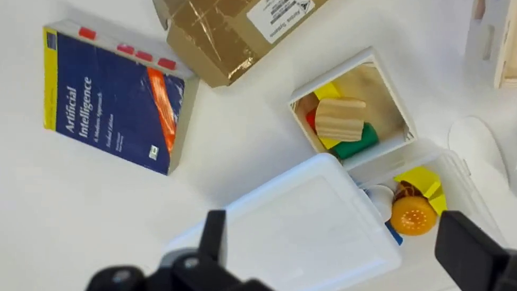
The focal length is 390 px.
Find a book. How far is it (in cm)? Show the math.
Location: (110, 100)
Endpoints: (45, 70), (187, 123)
Apparent size = √((187 − 45)² + (123 − 70)²) = 152 px
Physical size ≈ 24.6 cm
Distance from the camera = focal length × physical size ÷ apparent size = 390 × 24.6 ÷ 152 = 63.1 cm
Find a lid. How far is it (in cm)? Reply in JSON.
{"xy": [302, 227], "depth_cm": 55.4}
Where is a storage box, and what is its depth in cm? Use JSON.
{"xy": [427, 267], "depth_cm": 66.7}
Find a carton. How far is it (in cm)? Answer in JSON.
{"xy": [217, 35], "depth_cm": 52.2}
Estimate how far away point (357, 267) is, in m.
0.56
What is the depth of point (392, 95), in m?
0.51
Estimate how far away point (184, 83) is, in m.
0.58
